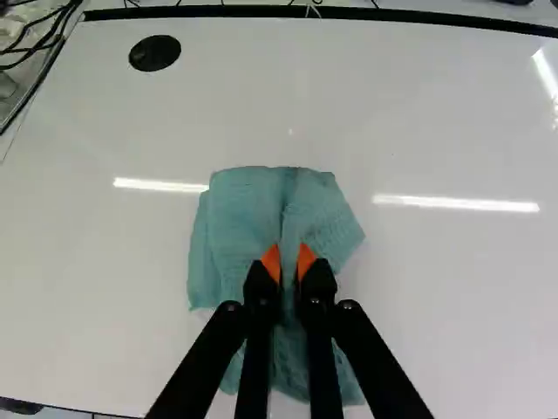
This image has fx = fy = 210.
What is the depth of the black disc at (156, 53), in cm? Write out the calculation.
Real size ≈ 8.7 cm
Edge pixels: (130, 53), (180, 53)
Apparent size = 180 - 130 = 50 px
Depth = focal length · real size / apparent size = 210 · 8.7 / 50 = 36.5 cm
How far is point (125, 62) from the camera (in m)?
0.337
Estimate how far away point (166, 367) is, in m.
0.195
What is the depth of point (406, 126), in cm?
29.7
